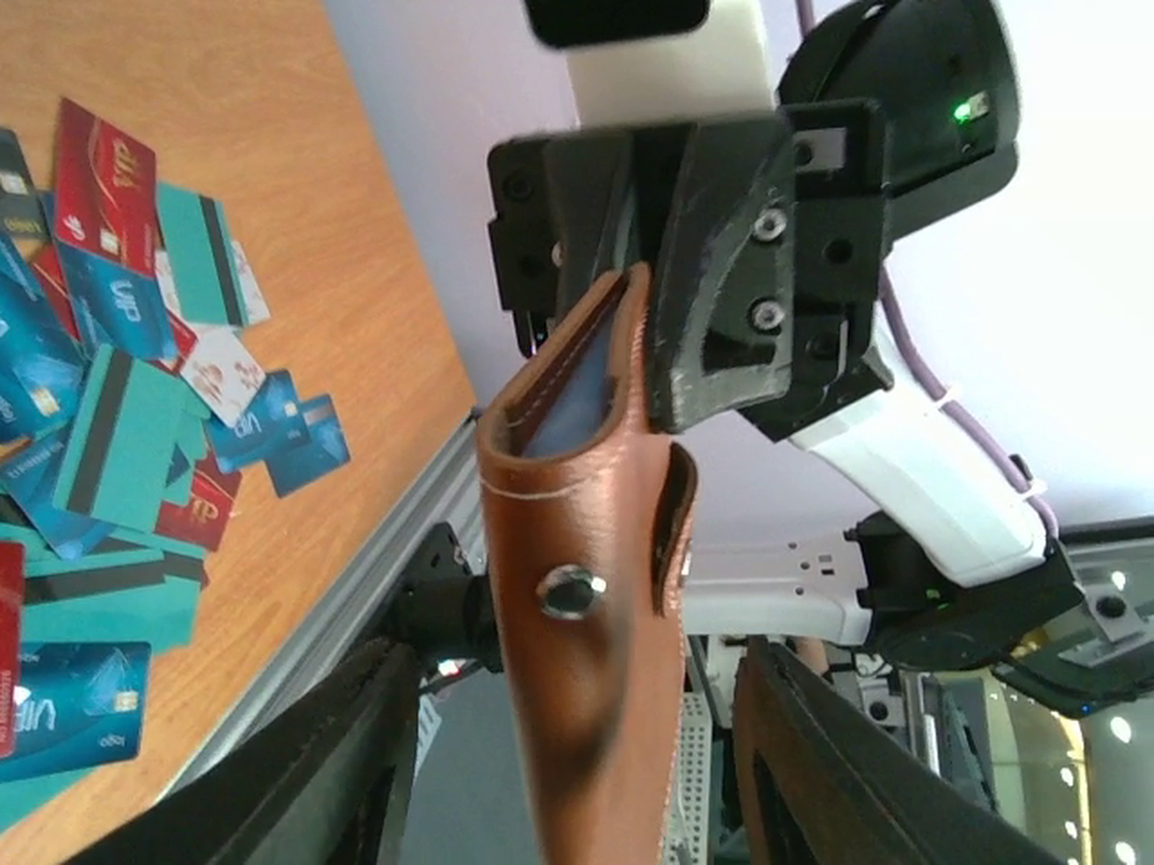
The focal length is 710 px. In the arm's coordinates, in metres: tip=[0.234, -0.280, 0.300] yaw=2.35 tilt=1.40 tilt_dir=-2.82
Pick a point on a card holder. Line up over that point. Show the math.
Card holder: at (586, 491)
Where the gripper would land: (576, 677)
Gap right in the image ~ -0.033 m
Gap up in the image ~ 0.008 m
Image right, in the arm's axes = (cos(yaw), sin(yaw)) = (cos(2.35), sin(2.35)) = (-0.703, 0.711)
Image up, in the arm's axes = (-sin(yaw), cos(yaw)) = (-0.711, -0.703)
Move = gap right * image right + gap up * image up = -0.033 * (-0.703, 0.711) + 0.008 * (-0.711, -0.703) = (0.018, -0.029) m
Goal = tip + move = (0.234, -0.280) + (0.018, -0.029) = (0.252, -0.309) m
Length of the move = sqrt(0.018**2 + (-0.029)**2) = 0.034 m
Lined up before the move (within 0.02 m)? 0.034 >= 0.02, so no
